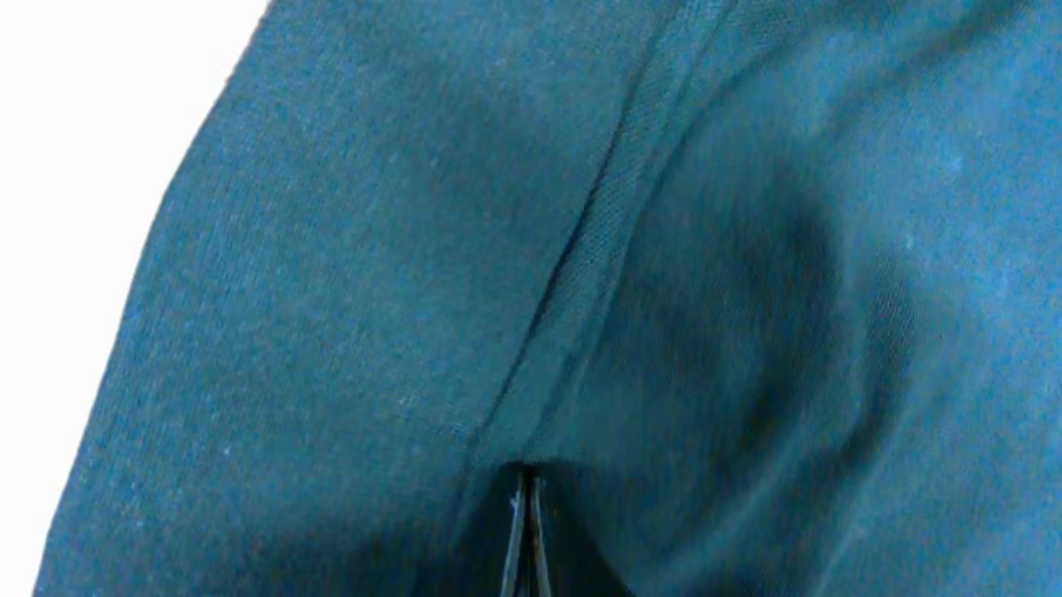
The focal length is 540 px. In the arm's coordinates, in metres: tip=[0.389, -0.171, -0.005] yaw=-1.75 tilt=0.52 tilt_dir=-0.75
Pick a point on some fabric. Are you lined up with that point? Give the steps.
Fabric: pixel (624, 242)
Going straight down, the gripper lands at: (516, 477)
Offset right in the image ≈ 0.024 m
Offset up in the image ≈ 0.045 m
Image right, in the arm's axes = (cos(yaw), sin(yaw)) = (cos(-1.75), sin(-1.75)) = (-0.178, -0.984)
Image up, in the arm's axes = (-sin(yaw), cos(yaw)) = (0.984, -0.178)
Move = offset right × image right + offset up × image up = 0.024 × (-0.178, -0.984) + 0.045 × (0.984, -0.178) = (0.040, -0.032) m
New position = tip + move = (0.389, -0.171) + (0.040, -0.032) = (0.429, -0.203) m
Length of the move = √(0.040² + (-0.032)²) = 0.051 m
Lined up (within 0.02 m)? 0.051 ≥ 0.02, so no
